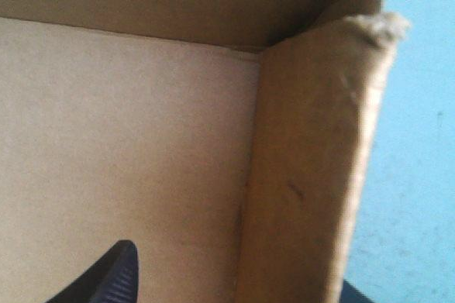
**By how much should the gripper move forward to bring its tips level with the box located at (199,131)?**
About 7.5 centimeters.

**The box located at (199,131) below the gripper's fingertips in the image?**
No.

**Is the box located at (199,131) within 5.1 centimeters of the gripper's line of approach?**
Yes.

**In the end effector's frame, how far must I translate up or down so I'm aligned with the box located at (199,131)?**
Up by 2.5 centimeters.

